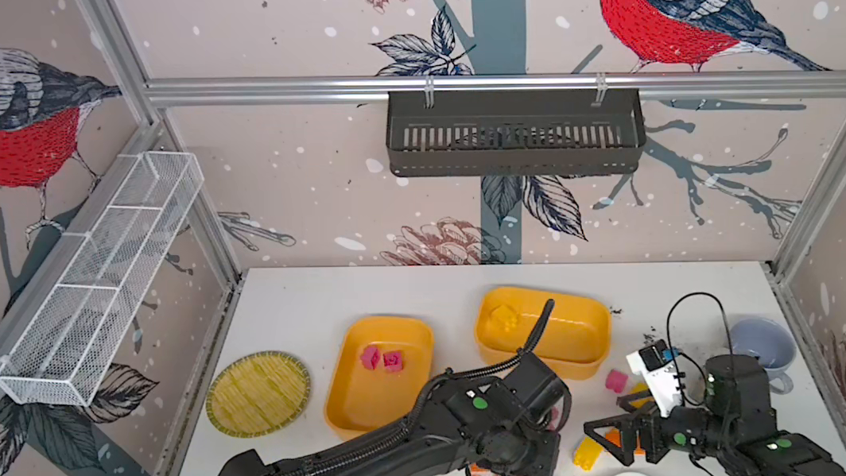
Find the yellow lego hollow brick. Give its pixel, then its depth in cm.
(503, 315), 113.3 cm
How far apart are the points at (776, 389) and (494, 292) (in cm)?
54.0
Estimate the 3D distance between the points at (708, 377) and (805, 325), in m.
0.67
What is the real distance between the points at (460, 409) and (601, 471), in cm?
44.7
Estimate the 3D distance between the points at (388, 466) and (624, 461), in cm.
35.4
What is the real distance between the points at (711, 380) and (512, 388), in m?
0.24
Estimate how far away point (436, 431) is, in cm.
54.6
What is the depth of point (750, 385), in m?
0.65
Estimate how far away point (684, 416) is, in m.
0.73
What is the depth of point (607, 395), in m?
1.04
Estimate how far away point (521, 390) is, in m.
0.64
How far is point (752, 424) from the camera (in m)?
0.66
